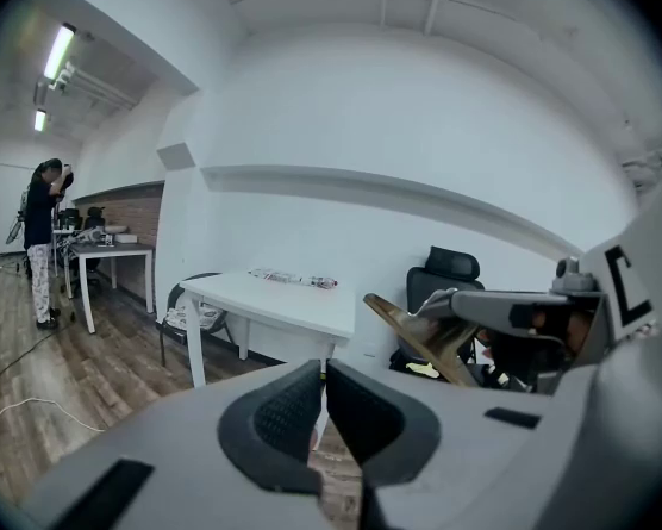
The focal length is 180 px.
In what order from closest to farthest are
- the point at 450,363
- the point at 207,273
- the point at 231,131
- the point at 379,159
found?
the point at 450,363 → the point at 379,159 → the point at 231,131 → the point at 207,273

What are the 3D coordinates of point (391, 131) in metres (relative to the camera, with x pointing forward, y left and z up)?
(0.923, -0.371, 0.804)

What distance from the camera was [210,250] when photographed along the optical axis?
4.277 ft

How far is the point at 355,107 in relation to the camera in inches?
36.78

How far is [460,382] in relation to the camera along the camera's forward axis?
0.474 feet

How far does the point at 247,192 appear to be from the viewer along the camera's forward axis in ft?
4.025

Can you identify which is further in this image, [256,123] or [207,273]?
[207,273]

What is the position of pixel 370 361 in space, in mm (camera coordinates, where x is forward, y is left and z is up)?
(1206, -297, -702)

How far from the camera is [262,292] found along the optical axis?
821 mm

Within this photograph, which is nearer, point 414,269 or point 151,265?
point 414,269

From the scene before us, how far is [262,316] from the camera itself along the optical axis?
2.045ft

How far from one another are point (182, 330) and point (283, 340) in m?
0.714

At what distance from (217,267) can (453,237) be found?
1.763m

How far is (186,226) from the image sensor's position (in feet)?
3.653

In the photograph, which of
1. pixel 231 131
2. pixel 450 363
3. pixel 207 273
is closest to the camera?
pixel 450 363

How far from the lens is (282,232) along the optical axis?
1.214 m

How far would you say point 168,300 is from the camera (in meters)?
1.015

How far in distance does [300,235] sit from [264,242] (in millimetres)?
275

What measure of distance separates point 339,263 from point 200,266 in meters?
1.165

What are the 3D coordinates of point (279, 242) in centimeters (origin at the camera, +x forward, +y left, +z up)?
(122.2, 36.3, 16.1)

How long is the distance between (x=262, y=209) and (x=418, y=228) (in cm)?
108.3

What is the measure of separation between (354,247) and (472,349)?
3.683 feet

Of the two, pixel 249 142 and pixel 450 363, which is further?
pixel 249 142
